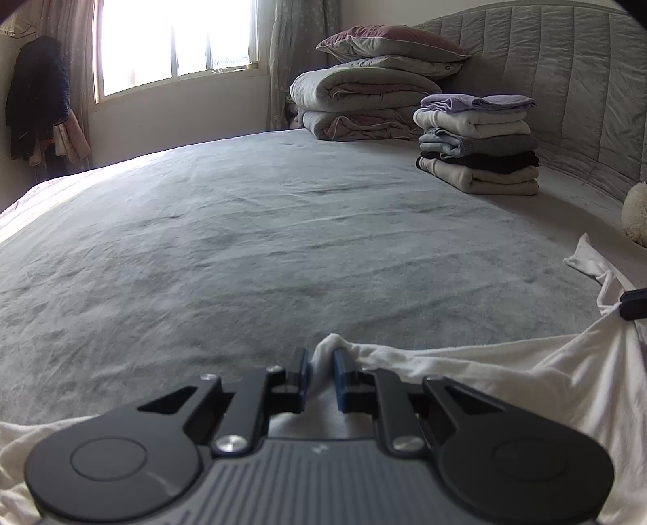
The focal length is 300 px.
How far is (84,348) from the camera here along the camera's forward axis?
16.8 cm

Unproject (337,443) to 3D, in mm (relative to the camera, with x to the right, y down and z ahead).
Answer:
(4, 35, 60)

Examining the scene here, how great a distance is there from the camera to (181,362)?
0.165 metres

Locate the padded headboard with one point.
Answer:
(567,60)

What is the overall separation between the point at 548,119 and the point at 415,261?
869 millimetres

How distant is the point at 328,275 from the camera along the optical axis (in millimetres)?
243

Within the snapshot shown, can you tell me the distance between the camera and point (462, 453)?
5.2 cm

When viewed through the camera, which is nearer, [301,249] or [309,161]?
[301,249]

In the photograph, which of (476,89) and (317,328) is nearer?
(317,328)

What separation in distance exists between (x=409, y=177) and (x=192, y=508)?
56.0 centimetres

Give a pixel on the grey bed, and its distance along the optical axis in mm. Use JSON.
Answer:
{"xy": [243, 242], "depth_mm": 299}

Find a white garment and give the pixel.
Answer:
(505, 383)

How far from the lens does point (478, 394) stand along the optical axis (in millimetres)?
81

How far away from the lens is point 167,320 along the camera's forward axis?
0.198 metres

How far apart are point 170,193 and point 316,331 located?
455 mm

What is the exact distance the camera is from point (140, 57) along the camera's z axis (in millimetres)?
1647

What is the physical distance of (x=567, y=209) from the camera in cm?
40.2

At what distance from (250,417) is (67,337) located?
211mm

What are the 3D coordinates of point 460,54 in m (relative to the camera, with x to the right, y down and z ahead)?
(0.568, -0.923, 0.851)

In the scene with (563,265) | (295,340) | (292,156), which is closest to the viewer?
(295,340)
